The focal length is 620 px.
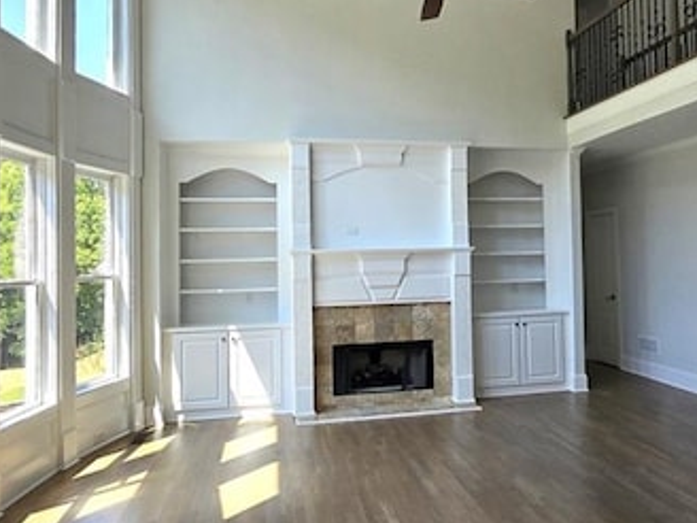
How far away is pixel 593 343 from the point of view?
8.30 meters

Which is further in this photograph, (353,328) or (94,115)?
(353,328)

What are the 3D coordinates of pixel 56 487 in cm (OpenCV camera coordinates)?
(-192, 149, 440)

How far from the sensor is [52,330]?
4.61 metres

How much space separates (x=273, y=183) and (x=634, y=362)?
15.7 feet

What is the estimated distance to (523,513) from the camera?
3.60 m

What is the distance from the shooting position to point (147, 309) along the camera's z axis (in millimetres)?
5957

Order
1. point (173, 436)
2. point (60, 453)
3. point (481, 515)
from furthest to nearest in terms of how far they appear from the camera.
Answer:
point (173, 436)
point (60, 453)
point (481, 515)

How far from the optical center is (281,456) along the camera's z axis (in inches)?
193

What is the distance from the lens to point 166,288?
6142 mm

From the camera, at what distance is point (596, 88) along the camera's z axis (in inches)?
243

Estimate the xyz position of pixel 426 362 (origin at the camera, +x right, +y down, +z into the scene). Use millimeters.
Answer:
(811, 1023, 6369)

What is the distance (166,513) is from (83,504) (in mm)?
588

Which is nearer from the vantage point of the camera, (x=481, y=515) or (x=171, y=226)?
(x=481, y=515)

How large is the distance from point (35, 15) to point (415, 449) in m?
4.21

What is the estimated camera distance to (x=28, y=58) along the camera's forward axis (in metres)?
4.24

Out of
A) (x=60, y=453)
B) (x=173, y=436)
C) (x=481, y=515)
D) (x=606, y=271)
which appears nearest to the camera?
(x=481, y=515)

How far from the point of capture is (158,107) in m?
5.93

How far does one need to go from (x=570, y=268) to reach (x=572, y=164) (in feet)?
3.70

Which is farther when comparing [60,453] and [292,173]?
[292,173]

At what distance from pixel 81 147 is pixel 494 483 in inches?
155

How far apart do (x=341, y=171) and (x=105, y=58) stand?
230cm

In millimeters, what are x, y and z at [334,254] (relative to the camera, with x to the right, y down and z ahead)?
(-116, -81, 5996)
